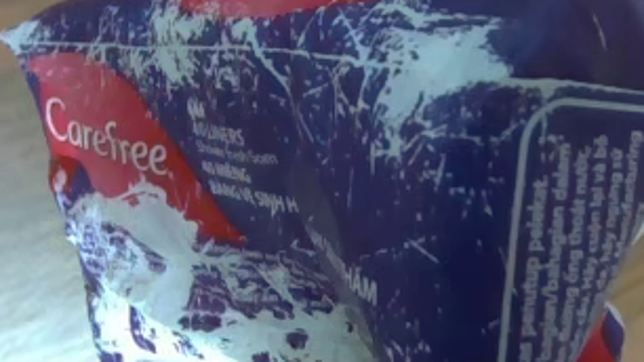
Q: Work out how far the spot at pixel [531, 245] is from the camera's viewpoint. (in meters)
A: around 0.060m
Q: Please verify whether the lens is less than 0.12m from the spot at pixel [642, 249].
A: no
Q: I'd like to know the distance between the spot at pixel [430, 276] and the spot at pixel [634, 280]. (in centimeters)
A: around 24.8cm
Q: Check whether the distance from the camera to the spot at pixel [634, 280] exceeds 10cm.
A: yes
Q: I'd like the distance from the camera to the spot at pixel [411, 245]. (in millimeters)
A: around 64mm
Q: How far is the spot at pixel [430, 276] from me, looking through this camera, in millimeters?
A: around 63mm
